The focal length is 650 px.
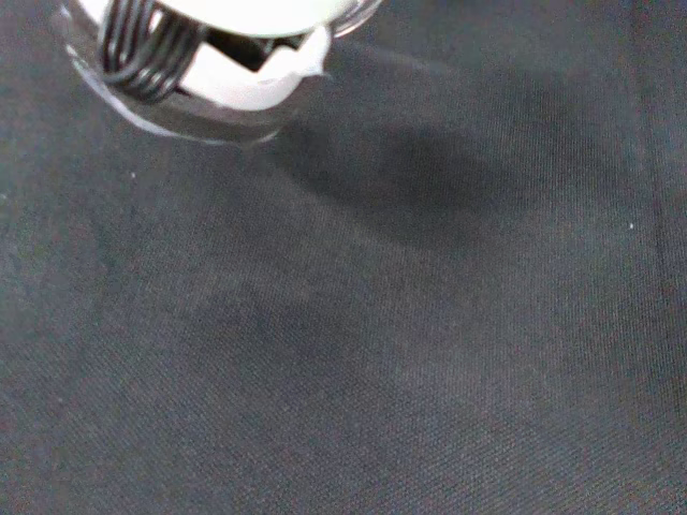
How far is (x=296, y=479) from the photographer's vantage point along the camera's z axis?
125mm

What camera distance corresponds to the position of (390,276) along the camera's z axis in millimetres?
148

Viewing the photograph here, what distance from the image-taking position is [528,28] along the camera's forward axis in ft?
0.633

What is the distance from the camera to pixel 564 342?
0.469 ft

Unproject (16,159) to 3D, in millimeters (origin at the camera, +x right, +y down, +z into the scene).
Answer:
(-78, -24, 157)

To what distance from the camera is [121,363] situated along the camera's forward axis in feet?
0.439

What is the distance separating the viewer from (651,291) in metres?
0.151

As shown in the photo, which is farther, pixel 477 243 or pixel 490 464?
pixel 477 243

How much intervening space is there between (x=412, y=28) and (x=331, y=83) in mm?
33

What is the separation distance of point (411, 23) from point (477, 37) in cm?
1.9

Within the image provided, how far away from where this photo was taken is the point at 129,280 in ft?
0.470

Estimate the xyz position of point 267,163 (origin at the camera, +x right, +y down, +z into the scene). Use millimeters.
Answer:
(-19, -23, 161)

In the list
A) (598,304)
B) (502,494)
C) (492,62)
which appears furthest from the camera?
(492,62)

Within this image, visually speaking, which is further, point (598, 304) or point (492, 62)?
point (492, 62)

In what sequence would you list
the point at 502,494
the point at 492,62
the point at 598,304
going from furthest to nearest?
1. the point at 492,62
2. the point at 598,304
3. the point at 502,494

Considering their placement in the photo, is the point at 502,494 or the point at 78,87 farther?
the point at 78,87

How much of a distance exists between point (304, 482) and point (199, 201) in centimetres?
6.9

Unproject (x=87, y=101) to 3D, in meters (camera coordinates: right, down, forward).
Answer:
(-0.065, -0.040, 0.166)

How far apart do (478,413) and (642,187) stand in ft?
0.248

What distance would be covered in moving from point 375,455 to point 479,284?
4.6 centimetres

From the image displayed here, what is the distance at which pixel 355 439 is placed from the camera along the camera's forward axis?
12.9 centimetres

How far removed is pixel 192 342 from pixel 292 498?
3.8cm

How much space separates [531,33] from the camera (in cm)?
19.2
